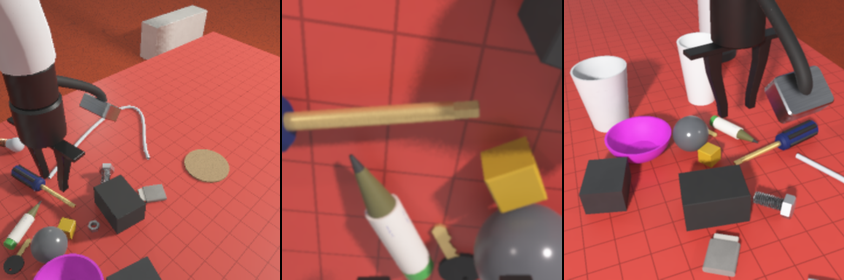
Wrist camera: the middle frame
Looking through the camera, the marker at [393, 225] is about 0.189 m away.
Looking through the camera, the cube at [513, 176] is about 0.162 m away.
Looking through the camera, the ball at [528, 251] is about 0.163 m away.
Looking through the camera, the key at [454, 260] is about 0.226 m away.
